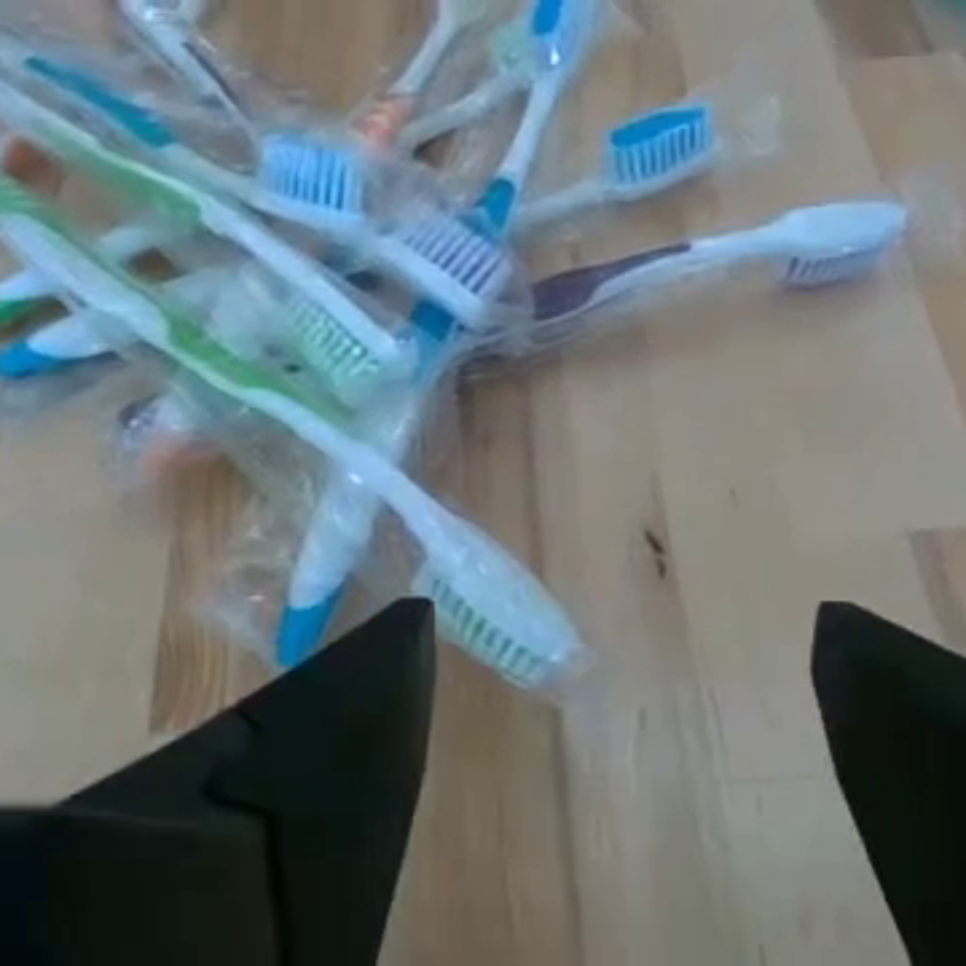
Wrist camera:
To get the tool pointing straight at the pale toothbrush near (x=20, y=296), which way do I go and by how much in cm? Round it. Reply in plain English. Just 14 cm left and 3 cm up.
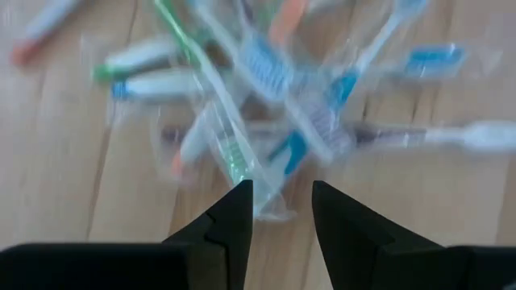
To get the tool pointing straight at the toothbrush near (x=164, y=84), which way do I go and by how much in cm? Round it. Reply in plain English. Just 6 cm left and 4 cm up.
